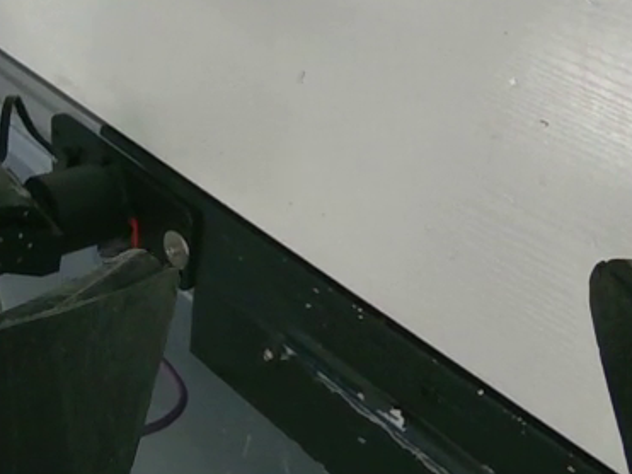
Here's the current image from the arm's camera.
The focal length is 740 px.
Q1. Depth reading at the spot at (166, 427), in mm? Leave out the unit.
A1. 666

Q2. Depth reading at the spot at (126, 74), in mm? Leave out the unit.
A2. 554

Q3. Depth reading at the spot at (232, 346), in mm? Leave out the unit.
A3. 548

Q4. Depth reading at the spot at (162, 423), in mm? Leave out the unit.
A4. 667

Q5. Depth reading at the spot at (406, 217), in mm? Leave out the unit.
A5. 392

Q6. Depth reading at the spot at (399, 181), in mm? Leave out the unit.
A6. 388

